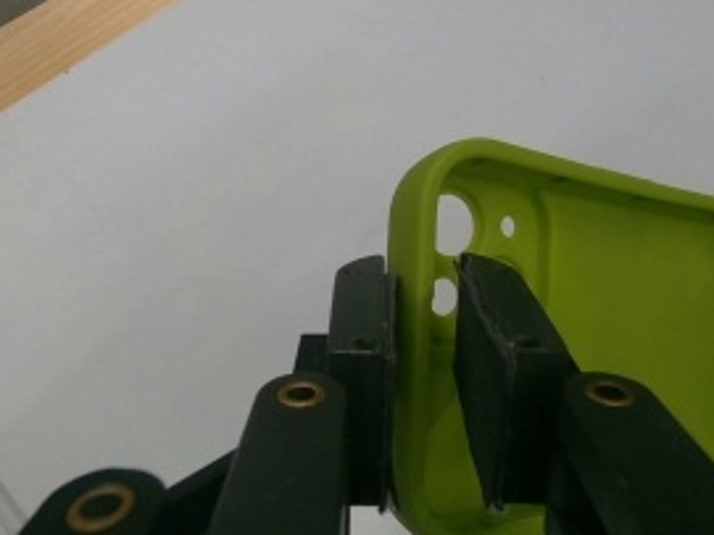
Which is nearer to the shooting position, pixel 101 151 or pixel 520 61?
pixel 101 151

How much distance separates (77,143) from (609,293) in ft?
0.958

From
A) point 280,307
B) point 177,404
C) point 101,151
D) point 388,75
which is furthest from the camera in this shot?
point 388,75

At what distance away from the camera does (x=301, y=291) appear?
11.04 inches

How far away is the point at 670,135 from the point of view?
12.74 inches

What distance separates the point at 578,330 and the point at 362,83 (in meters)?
0.235

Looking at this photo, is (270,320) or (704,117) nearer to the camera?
(270,320)

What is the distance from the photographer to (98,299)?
0.917ft

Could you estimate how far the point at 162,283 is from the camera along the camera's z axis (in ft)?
0.929

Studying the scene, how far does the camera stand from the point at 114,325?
273 millimetres

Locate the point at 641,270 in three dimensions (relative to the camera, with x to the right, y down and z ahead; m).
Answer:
(0.086, 0.001, 0.171)

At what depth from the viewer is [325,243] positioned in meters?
0.293

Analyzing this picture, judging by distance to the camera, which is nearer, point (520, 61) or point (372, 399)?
point (372, 399)

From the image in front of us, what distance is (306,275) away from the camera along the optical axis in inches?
11.20

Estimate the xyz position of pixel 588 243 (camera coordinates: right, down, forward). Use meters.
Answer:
(0.066, -0.007, 0.162)

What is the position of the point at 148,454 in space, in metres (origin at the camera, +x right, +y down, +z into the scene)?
(-0.089, 0.080, 0.245)

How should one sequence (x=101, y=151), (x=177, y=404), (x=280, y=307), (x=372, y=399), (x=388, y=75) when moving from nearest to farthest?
(x=372, y=399)
(x=177, y=404)
(x=280, y=307)
(x=101, y=151)
(x=388, y=75)

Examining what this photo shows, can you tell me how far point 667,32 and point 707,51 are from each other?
0.087 ft

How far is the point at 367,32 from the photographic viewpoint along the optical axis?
366 millimetres

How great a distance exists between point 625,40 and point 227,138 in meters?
0.256

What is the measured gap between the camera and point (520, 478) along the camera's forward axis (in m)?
0.078

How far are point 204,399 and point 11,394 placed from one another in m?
0.088

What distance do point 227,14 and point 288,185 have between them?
14.5 centimetres
